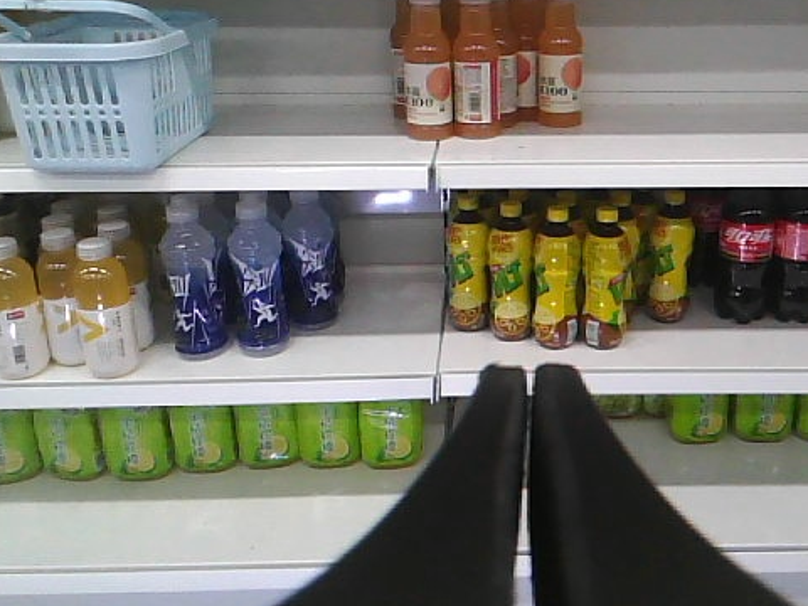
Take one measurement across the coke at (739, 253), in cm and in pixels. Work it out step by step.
Real size: about 7.0 cm
Edge pixels: (722, 252), (770, 257)
Apparent size = sqrt((770 - 722)^2 + (257 - 252)^2) = 48 px
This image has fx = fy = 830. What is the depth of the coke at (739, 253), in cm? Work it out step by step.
Distance from the camera = focal length * real size / apparent size = 830 * 7.0 / 48 = 121.0 cm
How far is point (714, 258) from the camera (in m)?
1.314
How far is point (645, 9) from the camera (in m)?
1.311
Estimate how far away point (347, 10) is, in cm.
129.7
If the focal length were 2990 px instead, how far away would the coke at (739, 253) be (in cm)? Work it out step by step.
Distance from the camera = focal length * real size / apparent size = 2990 * 7.0 / 48 = 436.0 cm
